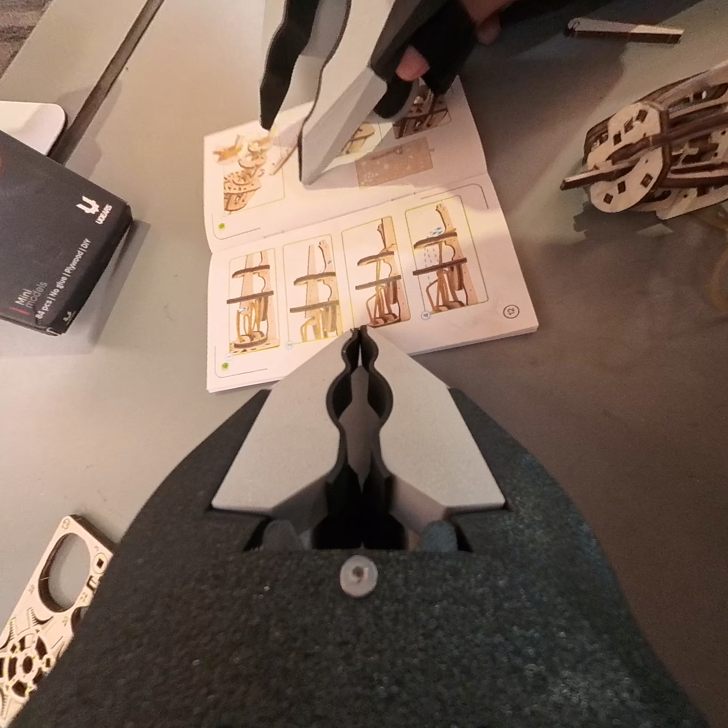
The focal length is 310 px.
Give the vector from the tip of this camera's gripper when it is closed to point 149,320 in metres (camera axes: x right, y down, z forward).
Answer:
(-0.133, -0.013, 0.037)

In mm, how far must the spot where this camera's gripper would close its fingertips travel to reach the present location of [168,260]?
145

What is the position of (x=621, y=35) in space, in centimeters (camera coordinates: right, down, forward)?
(13.3, -17.0, 15.8)

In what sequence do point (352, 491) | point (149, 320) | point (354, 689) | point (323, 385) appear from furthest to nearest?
point (149, 320), point (352, 491), point (323, 385), point (354, 689)

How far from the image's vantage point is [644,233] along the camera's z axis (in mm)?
134

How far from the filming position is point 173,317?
0.611 feet

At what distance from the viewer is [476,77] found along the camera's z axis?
17.6 centimetres

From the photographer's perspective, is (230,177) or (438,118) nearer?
(438,118)

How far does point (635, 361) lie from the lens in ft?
0.40

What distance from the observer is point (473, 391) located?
135 millimetres

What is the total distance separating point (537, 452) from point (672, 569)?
54 mm

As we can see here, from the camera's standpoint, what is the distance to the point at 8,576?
0.553 feet

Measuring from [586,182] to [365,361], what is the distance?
109mm

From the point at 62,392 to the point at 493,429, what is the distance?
0.25m

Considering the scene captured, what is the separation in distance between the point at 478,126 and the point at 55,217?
0.25 metres

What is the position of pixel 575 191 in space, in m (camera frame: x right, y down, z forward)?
(0.101, -0.082, 0.146)

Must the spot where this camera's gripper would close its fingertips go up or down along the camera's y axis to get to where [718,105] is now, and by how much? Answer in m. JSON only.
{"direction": "up", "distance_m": 0.074}

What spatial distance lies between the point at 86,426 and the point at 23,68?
40.8cm

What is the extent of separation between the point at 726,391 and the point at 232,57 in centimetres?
36.1

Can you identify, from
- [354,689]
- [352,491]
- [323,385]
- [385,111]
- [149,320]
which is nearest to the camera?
[354,689]

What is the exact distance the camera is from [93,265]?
19.0cm

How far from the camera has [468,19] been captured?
0.445ft

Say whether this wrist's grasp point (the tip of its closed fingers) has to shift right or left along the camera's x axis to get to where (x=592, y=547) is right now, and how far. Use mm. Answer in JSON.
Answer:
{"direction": "right", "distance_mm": 43}

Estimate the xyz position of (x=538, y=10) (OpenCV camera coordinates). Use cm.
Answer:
(10.1, -20.4, 17.6)

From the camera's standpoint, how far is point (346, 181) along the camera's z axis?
179 millimetres

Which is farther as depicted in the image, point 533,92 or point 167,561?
point 533,92

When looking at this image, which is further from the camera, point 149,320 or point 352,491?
point 149,320
